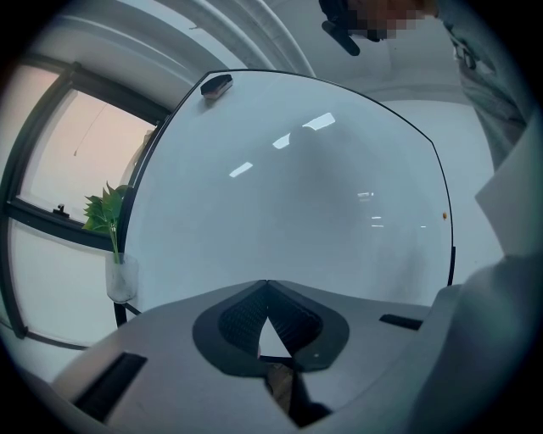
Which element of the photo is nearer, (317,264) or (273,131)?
(317,264)

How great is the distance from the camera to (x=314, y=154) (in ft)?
0.855

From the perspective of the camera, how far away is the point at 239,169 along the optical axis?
25.0cm

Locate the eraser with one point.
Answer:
(218, 84)

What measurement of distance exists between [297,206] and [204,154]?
0.235 metres

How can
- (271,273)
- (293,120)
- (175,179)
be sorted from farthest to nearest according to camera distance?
(293,120) > (175,179) > (271,273)

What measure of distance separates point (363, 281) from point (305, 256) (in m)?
0.147

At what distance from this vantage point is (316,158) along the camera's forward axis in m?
0.259

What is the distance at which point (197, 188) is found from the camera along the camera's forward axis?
0.788ft

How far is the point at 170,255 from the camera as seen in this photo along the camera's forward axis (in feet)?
0.705

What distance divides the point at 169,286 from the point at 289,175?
1.114ft

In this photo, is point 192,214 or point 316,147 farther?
point 316,147

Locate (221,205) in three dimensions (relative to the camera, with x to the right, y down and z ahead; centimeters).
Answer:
(-9.3, -2.0, 23.5)

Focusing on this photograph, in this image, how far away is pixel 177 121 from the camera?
27.7 centimetres

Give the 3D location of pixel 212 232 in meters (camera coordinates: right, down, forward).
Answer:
(-0.108, 0.031, 0.225)

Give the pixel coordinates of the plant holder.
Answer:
(120, 279)

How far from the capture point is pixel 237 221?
0.231 meters

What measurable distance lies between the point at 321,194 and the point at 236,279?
0.229 m

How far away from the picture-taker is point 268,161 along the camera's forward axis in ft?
0.836
